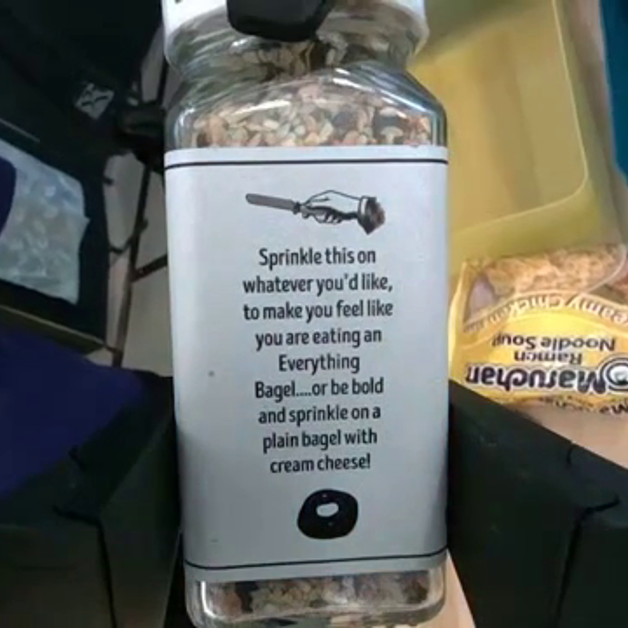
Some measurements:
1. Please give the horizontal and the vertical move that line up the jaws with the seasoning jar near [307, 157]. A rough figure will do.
Left by 4 mm, then up by 47 mm.
